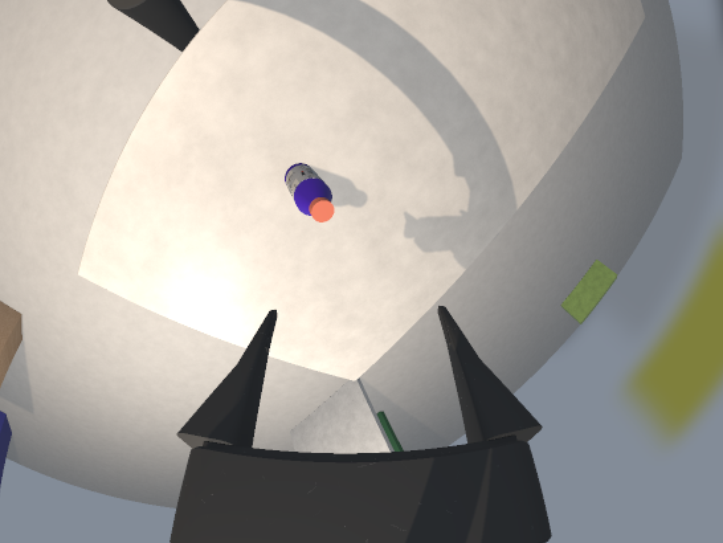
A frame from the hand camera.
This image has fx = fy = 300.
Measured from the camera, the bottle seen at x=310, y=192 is 379 mm away.
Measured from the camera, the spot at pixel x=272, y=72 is 374 mm away.
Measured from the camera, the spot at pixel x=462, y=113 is 526 mm away.
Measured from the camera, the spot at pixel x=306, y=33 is 355 mm away.
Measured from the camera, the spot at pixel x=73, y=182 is 712 mm away.
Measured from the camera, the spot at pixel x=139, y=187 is 384 mm away.
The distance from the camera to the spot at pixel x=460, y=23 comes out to 412 mm.
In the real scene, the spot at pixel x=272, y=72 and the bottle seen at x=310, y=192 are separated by 213 mm, point to point.
